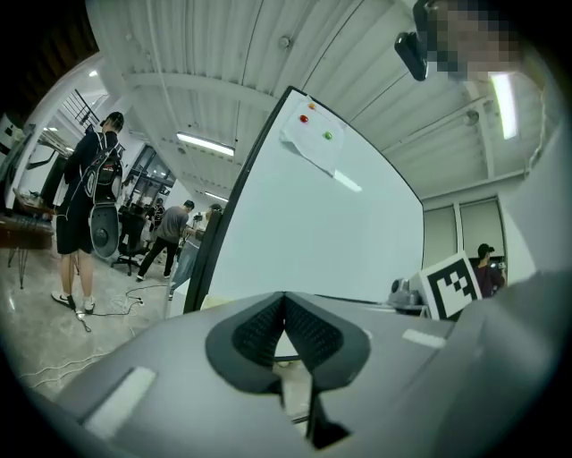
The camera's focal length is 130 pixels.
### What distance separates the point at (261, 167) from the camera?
Approx. 30 cm

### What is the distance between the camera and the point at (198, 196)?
Approx. 553 cm

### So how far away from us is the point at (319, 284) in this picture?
Approx. 33 cm

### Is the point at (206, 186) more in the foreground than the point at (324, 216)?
No

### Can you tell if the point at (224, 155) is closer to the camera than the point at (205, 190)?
Yes

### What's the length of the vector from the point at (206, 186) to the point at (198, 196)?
Approx. 137 cm

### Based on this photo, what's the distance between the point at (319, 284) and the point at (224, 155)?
Approx. 325 cm

